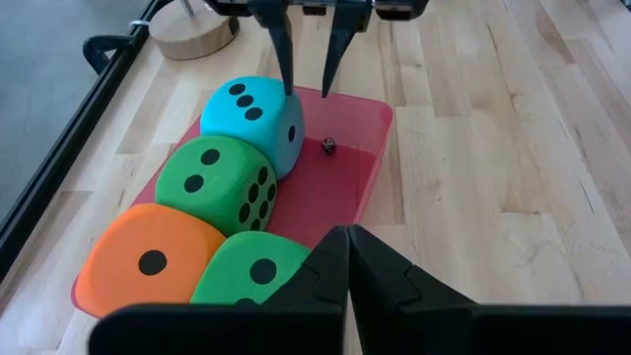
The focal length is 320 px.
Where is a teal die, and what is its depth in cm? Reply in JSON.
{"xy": [250, 113], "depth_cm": 29.0}
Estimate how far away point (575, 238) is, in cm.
27.4
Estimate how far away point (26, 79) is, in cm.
220.8
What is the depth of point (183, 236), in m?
0.224
